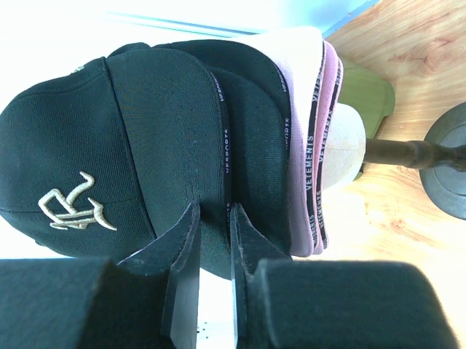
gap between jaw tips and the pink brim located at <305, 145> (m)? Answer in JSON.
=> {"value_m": 0.055}
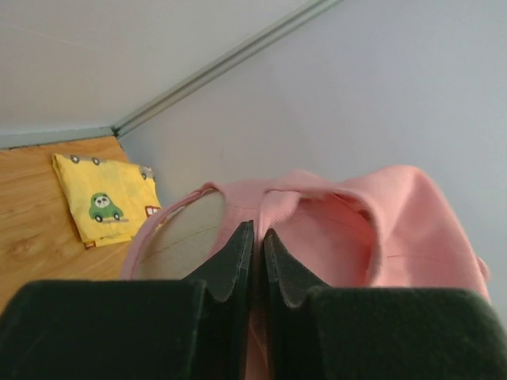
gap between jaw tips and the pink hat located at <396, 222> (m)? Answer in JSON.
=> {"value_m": 0.087}
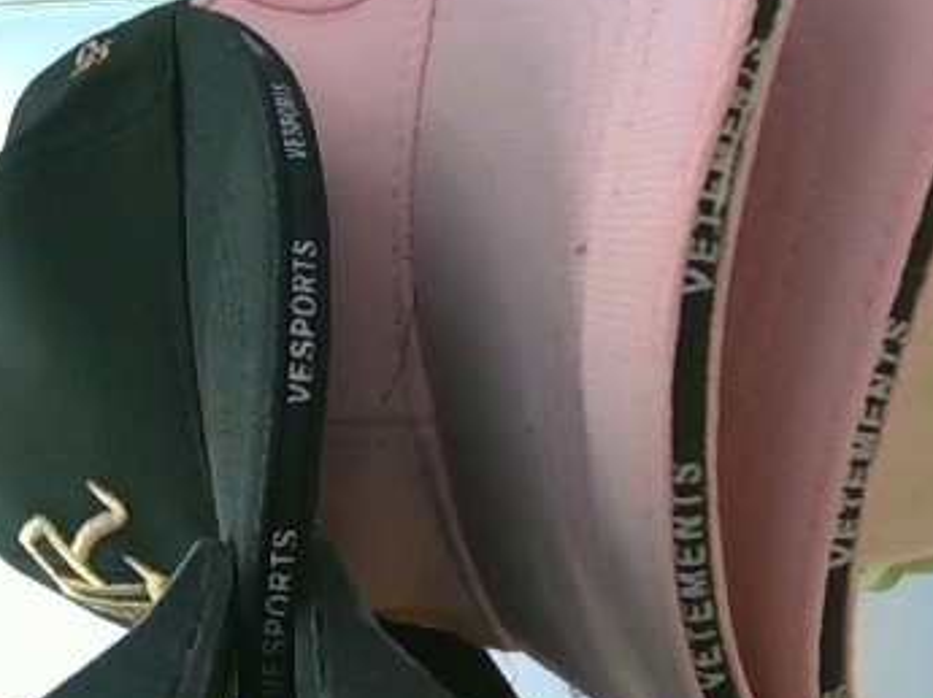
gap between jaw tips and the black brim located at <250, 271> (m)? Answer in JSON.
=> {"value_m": 0.041}
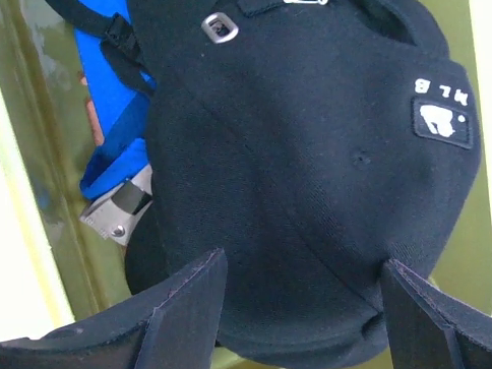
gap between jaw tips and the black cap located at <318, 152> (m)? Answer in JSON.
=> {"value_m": 0.042}
